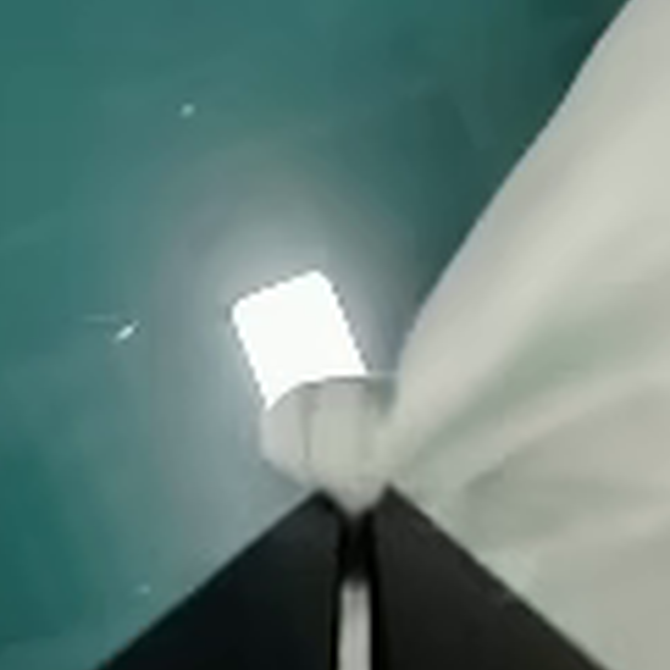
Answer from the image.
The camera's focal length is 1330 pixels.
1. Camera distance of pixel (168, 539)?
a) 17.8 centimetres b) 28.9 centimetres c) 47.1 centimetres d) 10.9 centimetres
b
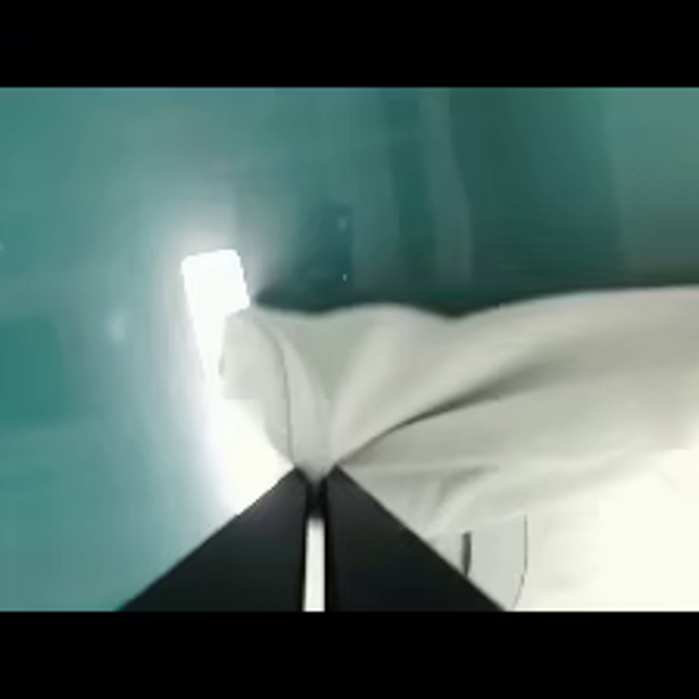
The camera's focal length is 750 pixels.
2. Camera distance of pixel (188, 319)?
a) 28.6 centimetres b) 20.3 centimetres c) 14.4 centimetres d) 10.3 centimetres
a
